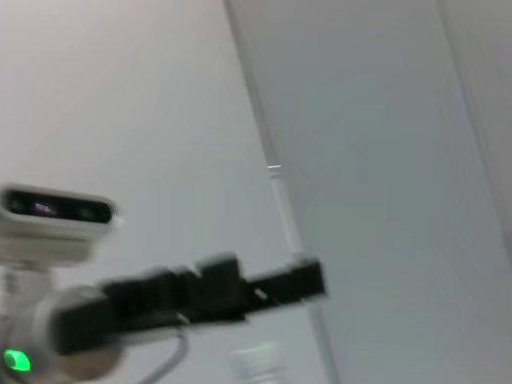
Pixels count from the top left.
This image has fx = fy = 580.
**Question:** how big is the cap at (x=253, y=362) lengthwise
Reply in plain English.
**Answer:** I make the cap at (x=253, y=362) about 0.032 meters.

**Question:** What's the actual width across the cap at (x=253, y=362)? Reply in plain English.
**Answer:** It measures about 0.019 meters.

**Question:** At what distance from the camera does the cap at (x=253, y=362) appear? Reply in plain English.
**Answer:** Around 0.407 meters.

